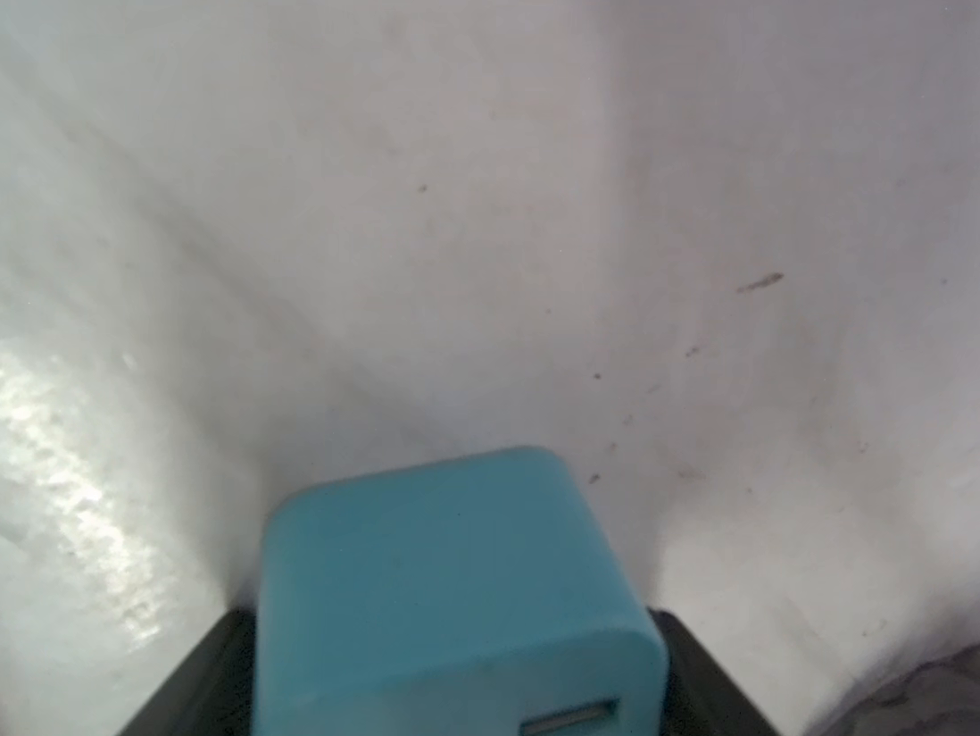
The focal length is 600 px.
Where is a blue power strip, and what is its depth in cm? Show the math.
Location: (459, 664)
Edge pixels: (257, 648), (665, 648)
Size in the image = 665 - 257 = 408 px
Physical size ≈ 4.6 cm
Depth = focal length · physical size / size in the image = 600 · 4.6 / 408 = 6.8 cm
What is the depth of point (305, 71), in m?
0.066
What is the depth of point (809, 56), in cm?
7.8
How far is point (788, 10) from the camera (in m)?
0.075
